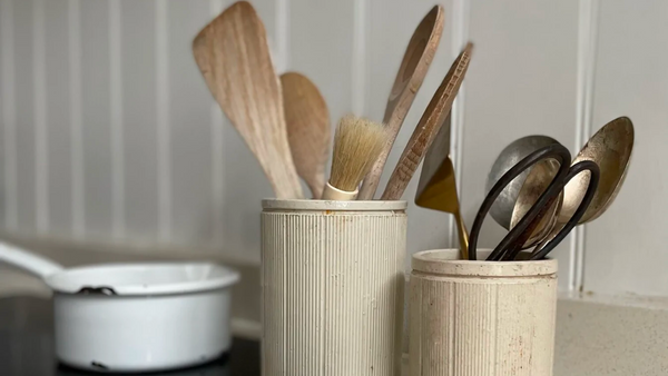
**How far into the scene is the gold metal spatula at <441, 184>, counting from the camera?
A. 270.7 centimetres B. 71.2 centimetres C. 36.5 centimetres D. 138.8 centimetres**
B.

**What distance is the wooden spoon at <406, 88> from the camera at?
A. 73.8 centimetres B. 16.6 centimetres C. 35.0 centimetres**
A.

**Okay, and how long is the jar rim at <479, 266>?
A. 9.6 centimetres B. 4.7 centimetres**
A.

**Report the depth value at the jar rim at <479, 266>.
A. 16.9 centimetres B. 65.8 centimetres C. 41.9 centimetres D. 26.6 centimetres**
B.

